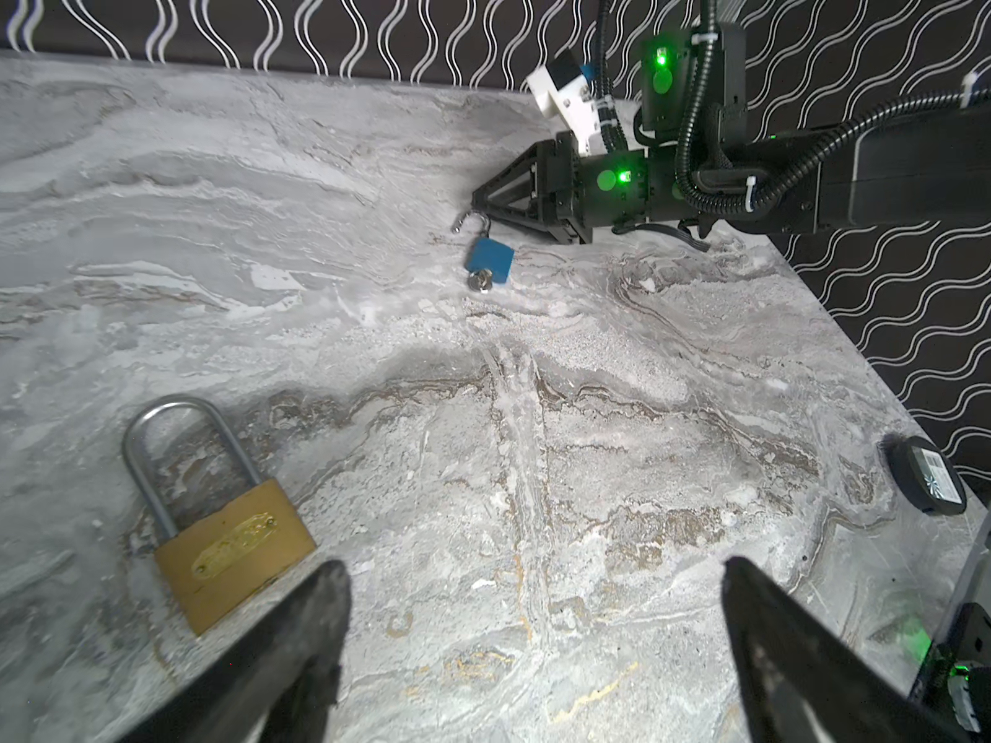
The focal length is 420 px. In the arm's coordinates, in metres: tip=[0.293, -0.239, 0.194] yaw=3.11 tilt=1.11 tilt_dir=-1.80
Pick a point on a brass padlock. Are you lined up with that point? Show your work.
Brass padlock: pixel (233, 550)
Going straight down, the gripper lands at: (417, 632)
Offset right in the picture ≈ -0.098 m
Offset up in the picture ≈ 0.031 m
Picture right, in the arm's axes = (cos(yaw), sin(yaw)) = (cos(3.11), sin(3.11)) = (-1.000, 0.032)
Picture up, in the arm's axes = (-sin(yaw), cos(yaw)) = (-0.032, -1.000)
Move = offset right × picture right + offset up × picture up = -0.098 × (-1.000, 0.032) + 0.031 × (-0.032, -1.000) = (0.097, -0.034) m
Goal = tip + move = (0.293, -0.239) + (0.097, -0.034) = (0.390, -0.273) m
Distance to move = √(0.097² + (-0.034)²) = 0.103 m
Lined up (within 0.02 m)? 0.103 ≥ 0.02, so no
